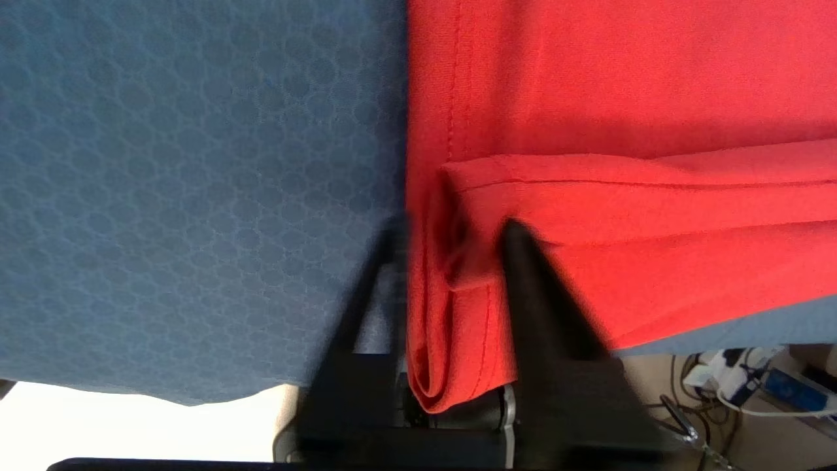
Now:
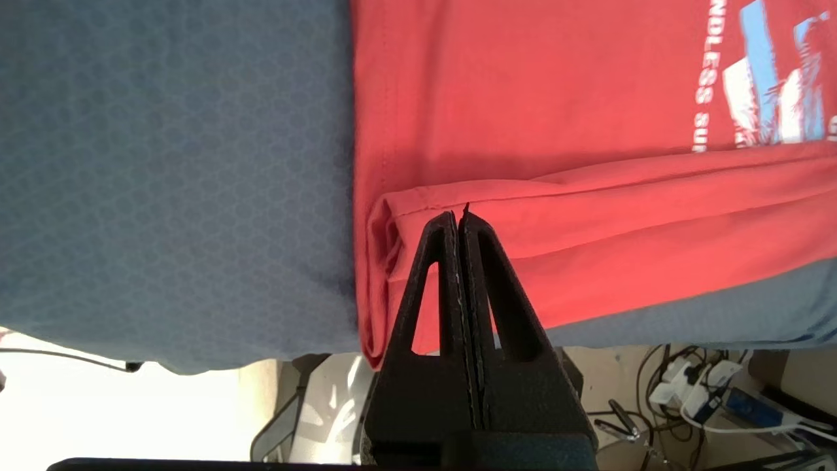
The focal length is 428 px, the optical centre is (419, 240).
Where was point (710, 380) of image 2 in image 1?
[749, 361]
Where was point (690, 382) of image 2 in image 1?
[729, 364]
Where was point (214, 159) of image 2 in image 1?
[199, 134]
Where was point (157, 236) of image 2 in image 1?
[123, 248]
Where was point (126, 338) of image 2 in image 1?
[100, 380]
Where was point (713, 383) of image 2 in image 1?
[753, 365]
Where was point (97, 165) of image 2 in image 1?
[20, 145]
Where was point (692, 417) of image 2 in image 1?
[728, 400]
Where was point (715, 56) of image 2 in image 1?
out of view
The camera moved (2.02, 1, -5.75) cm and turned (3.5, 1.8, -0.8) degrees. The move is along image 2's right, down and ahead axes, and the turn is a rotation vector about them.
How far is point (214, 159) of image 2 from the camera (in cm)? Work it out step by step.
In image 1: (199, 134)
Lens distortion: small
With the camera's turn undone = (199, 134) rotated by (-3.5, -1.8, 0.8) degrees = (186, 157)
Disparity in x = 186 − 214 = -28 px
Pixels from centre = 186 − 419 = -233 px
Depth = (focal length × move right − pixels from centre × move ahead) / disparity = (428 × 2.02 − (-233) × (-5.75)) / (-28) = (864.56 − 1339.75) / (-28) = -475.19 / (-28) = 17.0 cm
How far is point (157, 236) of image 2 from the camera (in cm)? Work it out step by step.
In image 1: (123, 248)
Lens distortion: small
With the camera's turn undone = (123, 248) rotated by (-3.5, -1.8, 0.8) degrees = (102, 270)
Disparity in x = 102 − 157 = -55 px
Pixels from centre = 102 − 419 = -317 px
Depth = (focal length × move right − pixels from centre × move ahead) / disparity = (428 × 2.02 − (-317) × (-5.75)) / (-55) = (864.56 − 1822.75) / (-55) = -958.19 / (-55) = 17.4 cm
